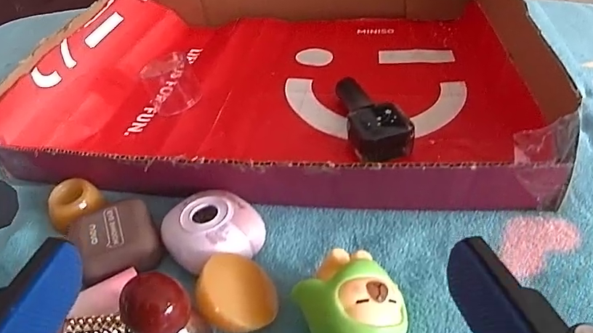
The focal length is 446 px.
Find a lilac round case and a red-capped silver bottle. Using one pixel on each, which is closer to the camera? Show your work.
Lilac round case: pixel (215, 224), depth ≈ 20.5 cm
Red-capped silver bottle: pixel (171, 329), depth ≈ 14.2 cm
Depths: 14.2 < 20.5
Answer: red-capped silver bottle
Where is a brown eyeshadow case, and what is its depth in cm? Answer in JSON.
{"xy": [117, 238], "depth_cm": 21.3}
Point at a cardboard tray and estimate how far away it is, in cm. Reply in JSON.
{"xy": [299, 184], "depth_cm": 21.8}
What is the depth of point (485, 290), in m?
0.09
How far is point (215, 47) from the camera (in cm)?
42.4
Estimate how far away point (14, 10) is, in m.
1.03
